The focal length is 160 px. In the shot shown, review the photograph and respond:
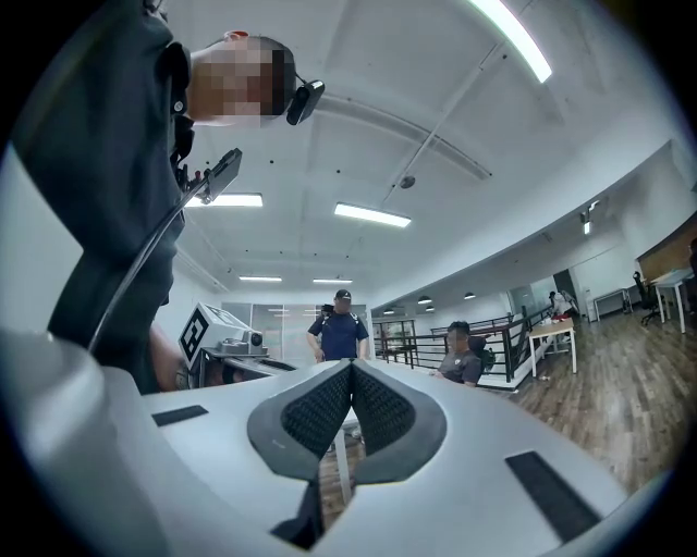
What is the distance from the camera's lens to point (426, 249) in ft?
11.92

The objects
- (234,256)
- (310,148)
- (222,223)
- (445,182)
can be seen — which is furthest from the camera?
(234,256)

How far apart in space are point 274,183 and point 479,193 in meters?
3.50

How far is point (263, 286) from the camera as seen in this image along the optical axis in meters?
5.13

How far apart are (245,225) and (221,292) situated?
2.91 meters

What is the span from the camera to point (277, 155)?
1939mm

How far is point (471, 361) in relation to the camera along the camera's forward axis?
111.6cm

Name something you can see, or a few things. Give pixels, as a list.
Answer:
- standing person (341, 330)

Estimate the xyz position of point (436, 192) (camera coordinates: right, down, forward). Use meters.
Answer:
(1.566, -1.612, 2.712)

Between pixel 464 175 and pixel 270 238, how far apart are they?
4393 millimetres

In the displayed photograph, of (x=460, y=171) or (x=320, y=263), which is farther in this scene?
(x=320, y=263)

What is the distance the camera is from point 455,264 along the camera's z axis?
2837mm

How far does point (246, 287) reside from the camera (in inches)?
195.67

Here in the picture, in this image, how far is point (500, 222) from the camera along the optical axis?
1.97 metres

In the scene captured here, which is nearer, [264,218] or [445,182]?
[445,182]

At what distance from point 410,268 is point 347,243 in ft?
5.79

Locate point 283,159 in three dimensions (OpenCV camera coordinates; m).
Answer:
(-1.013, -1.743, 2.025)

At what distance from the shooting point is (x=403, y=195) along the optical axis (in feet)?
9.32
